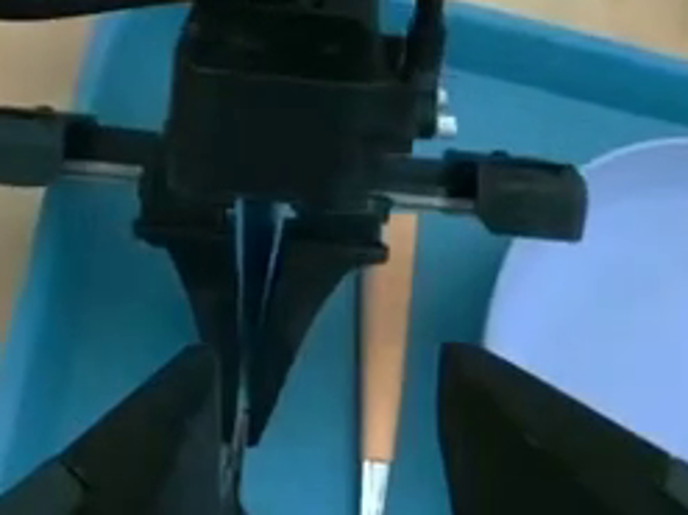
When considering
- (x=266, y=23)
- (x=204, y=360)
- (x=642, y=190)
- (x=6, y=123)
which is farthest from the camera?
(x=642, y=190)

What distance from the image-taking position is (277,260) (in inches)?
10.07

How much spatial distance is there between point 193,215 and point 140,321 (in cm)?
6.2

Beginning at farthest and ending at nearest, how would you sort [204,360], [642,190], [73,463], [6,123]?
[642,190], [6,123], [204,360], [73,463]

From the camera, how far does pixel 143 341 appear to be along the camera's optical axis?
0.287m

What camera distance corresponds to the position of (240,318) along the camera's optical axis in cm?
25.8

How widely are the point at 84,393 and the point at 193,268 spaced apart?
0.059 m

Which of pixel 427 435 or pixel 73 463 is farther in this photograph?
pixel 427 435

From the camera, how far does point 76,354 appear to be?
10.91 inches

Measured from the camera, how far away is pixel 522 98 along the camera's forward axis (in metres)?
0.388

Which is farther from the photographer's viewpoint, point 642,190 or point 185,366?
point 642,190

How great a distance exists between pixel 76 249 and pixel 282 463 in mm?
94

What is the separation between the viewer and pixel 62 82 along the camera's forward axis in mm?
325

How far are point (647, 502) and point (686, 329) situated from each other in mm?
299

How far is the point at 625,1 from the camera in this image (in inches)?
17.49

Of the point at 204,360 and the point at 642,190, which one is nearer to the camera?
the point at 204,360

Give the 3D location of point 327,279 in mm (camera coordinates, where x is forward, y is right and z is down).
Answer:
(255, -6, 6)

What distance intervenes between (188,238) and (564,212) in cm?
10.1

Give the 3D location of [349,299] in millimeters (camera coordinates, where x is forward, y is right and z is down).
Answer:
(318, 1, 14)

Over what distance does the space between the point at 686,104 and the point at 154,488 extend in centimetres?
37.8

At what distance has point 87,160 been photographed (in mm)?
240

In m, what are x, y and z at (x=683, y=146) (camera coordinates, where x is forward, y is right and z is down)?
(0.353, 0.126, -0.042)

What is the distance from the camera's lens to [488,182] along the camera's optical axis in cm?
24.4
